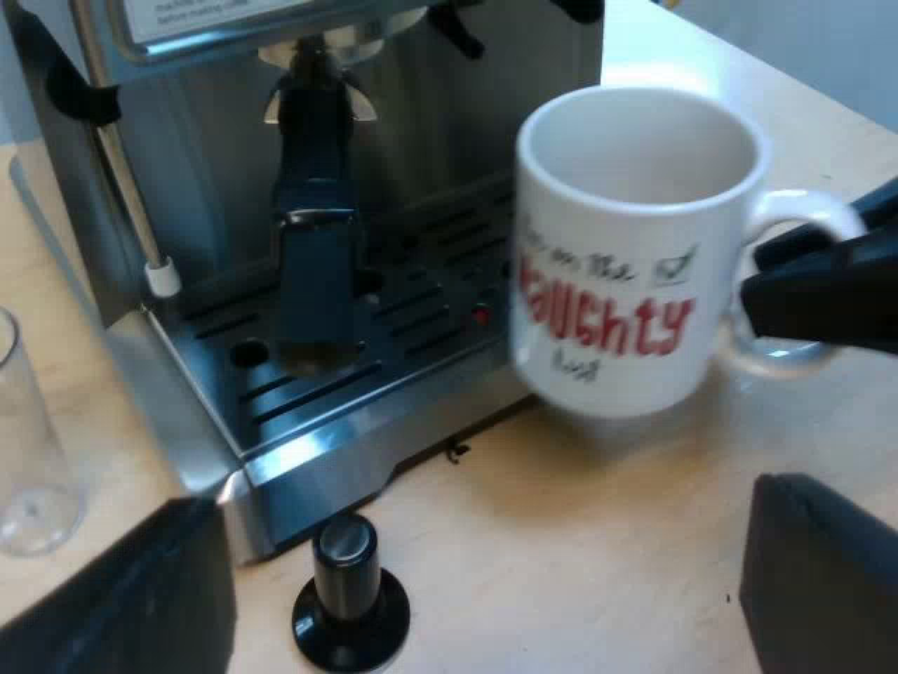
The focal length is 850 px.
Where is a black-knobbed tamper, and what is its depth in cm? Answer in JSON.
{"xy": [348, 590], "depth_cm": 32.2}
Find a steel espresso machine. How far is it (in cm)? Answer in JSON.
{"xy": [421, 127], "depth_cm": 45.2}
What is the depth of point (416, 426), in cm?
39.1
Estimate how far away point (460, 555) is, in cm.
39.3
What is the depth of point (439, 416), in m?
0.40
